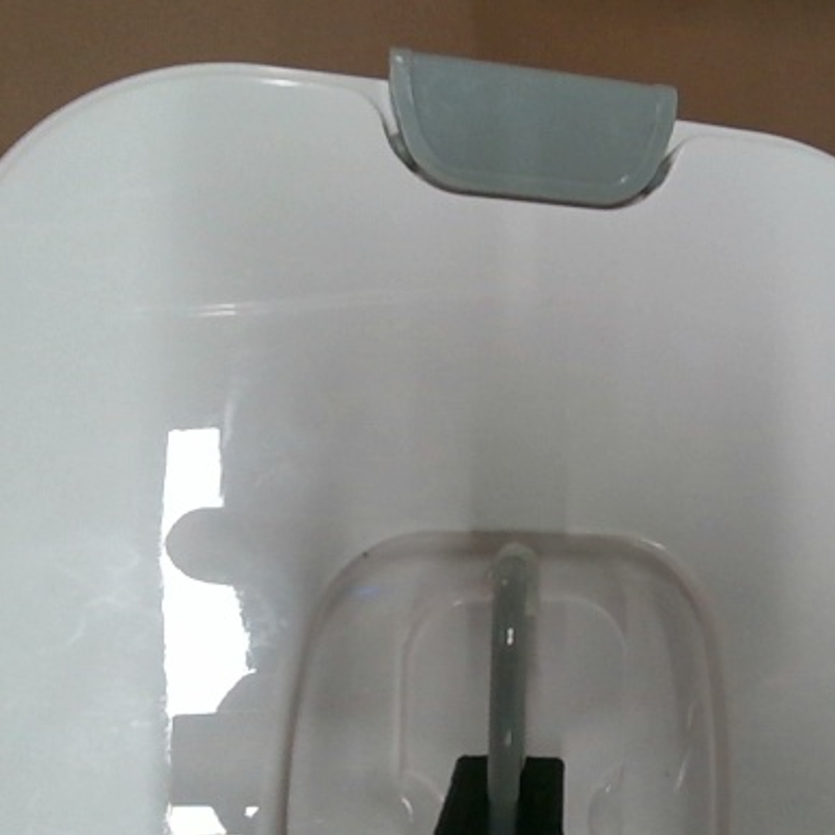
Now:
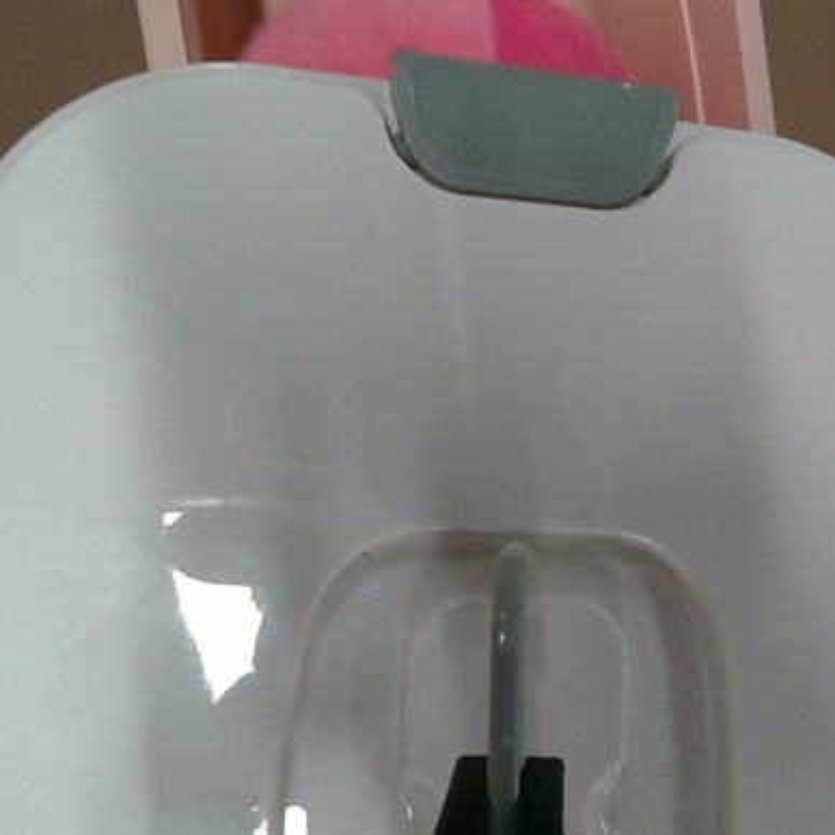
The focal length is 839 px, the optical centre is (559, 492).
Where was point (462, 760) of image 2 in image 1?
on the gripper
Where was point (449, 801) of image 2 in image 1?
on the gripper
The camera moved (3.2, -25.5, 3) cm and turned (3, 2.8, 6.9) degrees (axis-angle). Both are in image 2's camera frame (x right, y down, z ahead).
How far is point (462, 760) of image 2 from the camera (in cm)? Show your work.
Same point in image 1: it moves with the camera, so can't triangulate
Estimated depth ~ 15.8 cm
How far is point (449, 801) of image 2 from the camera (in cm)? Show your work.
Same point in image 1: it moves with the camera, so can't triangulate
Estimated depth ~ 14.1 cm
